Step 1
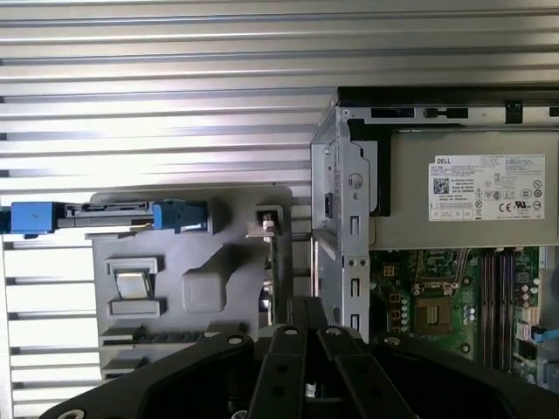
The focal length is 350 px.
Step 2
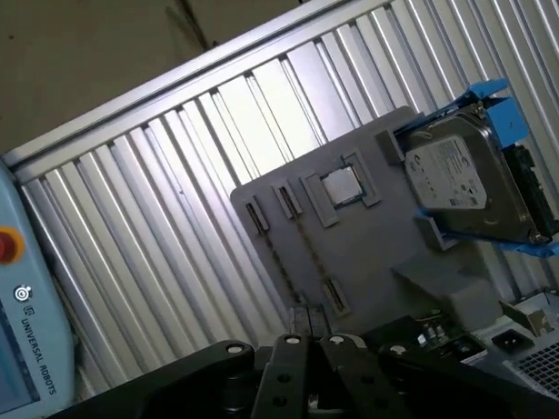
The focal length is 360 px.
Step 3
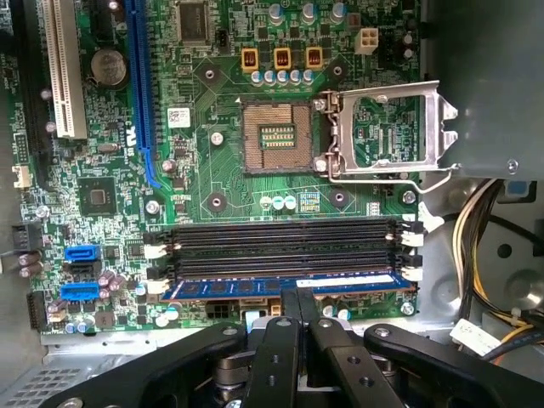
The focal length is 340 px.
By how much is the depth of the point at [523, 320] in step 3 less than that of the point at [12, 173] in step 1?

7.1 inches.

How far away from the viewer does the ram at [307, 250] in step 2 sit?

About 14.5 inches.

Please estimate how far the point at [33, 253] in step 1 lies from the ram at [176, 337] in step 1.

About 7.3 inches.

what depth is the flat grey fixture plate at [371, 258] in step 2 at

About 14.5 inches.

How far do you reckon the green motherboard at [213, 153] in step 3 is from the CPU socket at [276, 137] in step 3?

About 1.5 inches.

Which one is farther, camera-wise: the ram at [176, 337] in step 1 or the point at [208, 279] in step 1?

The ram at [176, 337] in step 1.

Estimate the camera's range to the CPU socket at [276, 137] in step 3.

About 7.9 inches.

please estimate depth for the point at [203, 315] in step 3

About 8.4 inches.

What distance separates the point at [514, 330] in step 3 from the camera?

About 7.5 inches.

